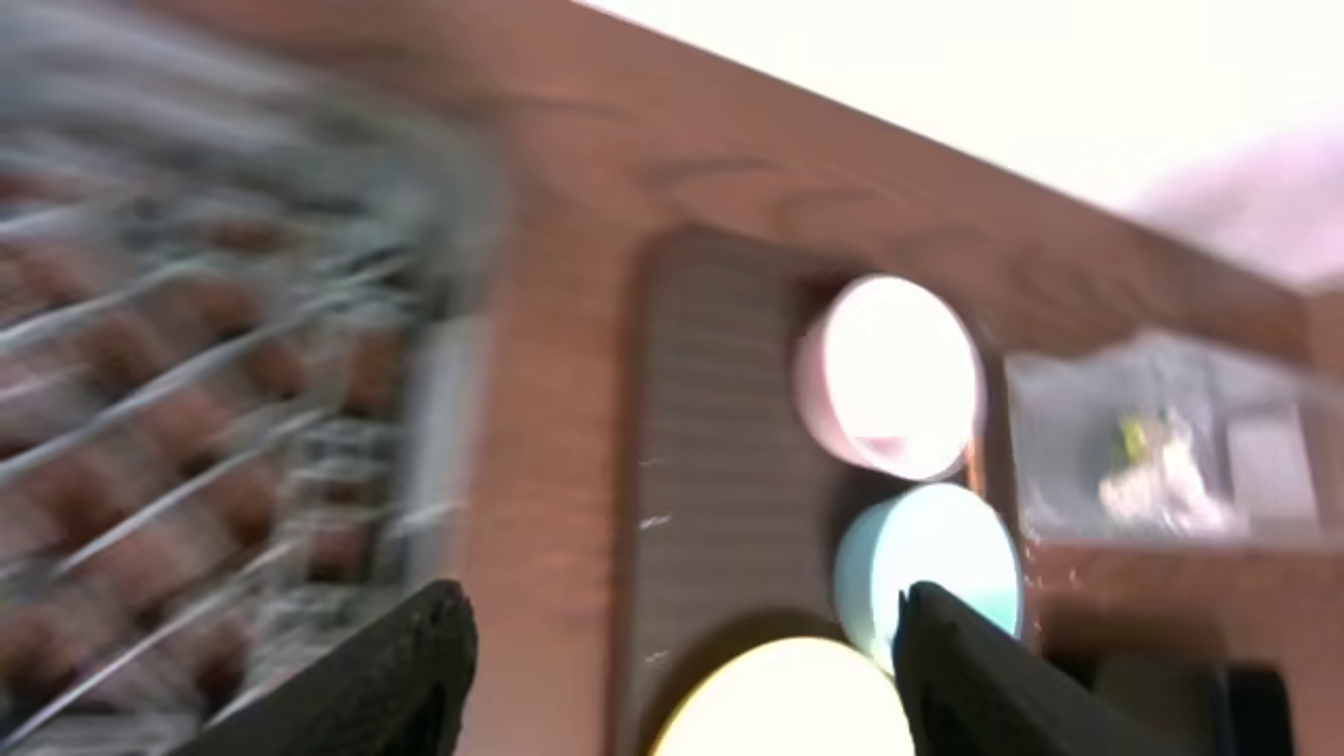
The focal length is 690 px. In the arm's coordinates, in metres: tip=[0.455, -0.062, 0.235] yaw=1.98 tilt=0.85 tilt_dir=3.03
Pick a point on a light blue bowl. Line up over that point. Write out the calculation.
Light blue bowl: pixel (931, 536)
Where the gripper would land: (407, 573)
Offset right in the image ~ 0.291 m
Offset up in the image ~ 0.021 m
Image right, in the arm's axes = (cos(yaw), sin(yaw)) = (cos(1.98), sin(1.98)) = (-0.398, 0.917)
Image up, in the arm's axes = (-sin(yaw), cos(yaw)) = (-0.917, -0.398)
Move = offset right * image right + offset up * image up = 0.291 * (-0.398, 0.917) + 0.021 * (-0.917, -0.398) = (-0.135, 0.258) m
New position = tip + move = (0.455, -0.062) + (-0.135, 0.258) = (0.320, 0.196) m
Length of the move = sqrt((-0.135)**2 + 0.258**2) = 0.291 m
Lined up already (within 0.02 m)? 0.291 >= 0.02, so no
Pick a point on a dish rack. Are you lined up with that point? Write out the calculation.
Dish rack: pixel (255, 217)
Where the gripper would land: (407, 573)
Offset right in the image ~ -0.077 m
Offset up in the image ~ 0.145 m
Image right, in the arm's axes = (cos(yaw), sin(yaw)) = (cos(1.98), sin(1.98)) = (-0.398, 0.917)
Image up, in the arm's axes = (-sin(yaw), cos(yaw)) = (-0.917, -0.398)
Move = offset right * image right + offset up * image up = -0.077 * (-0.398, 0.917) + 0.145 * (-0.917, -0.398) = (-0.102, -0.128) m
New position = tip + move = (0.455, -0.062) + (-0.102, -0.128) = (0.353, -0.190) m
Length of the move = sqrt((-0.102)**2 + (-0.128)**2) = 0.164 m
Lined up (within 0.02 m)? 0.164 >= 0.02, so no
